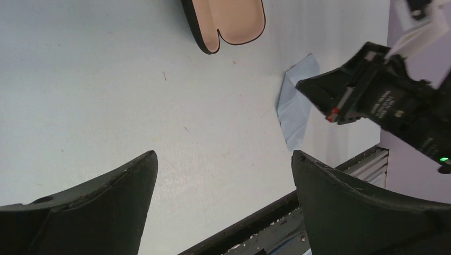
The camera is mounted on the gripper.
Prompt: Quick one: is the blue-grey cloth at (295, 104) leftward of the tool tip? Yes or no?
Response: No.

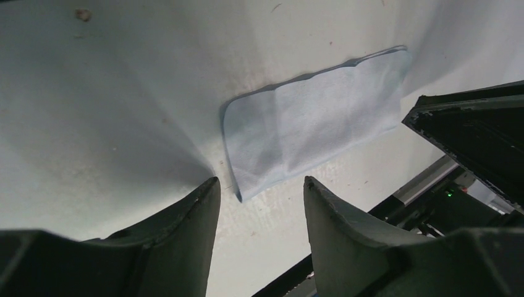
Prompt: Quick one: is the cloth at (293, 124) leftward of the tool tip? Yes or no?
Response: No.

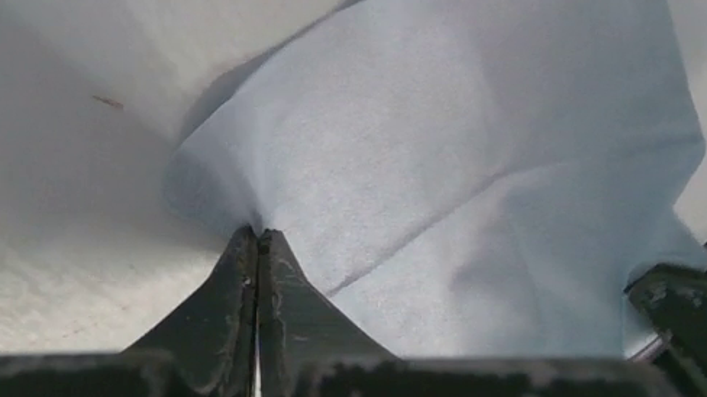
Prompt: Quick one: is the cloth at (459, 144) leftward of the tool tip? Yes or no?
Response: No.

